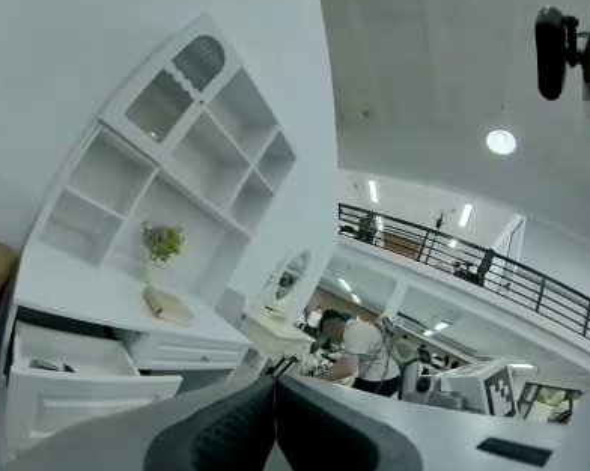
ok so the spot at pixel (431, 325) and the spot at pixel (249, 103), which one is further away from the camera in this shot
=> the spot at pixel (431, 325)
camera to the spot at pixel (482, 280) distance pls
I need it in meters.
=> ~4.18 m
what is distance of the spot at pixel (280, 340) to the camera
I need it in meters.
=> ~1.81 m
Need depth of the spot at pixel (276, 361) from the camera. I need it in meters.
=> ~1.88 m
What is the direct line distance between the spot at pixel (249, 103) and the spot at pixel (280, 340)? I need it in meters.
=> ~1.80 m
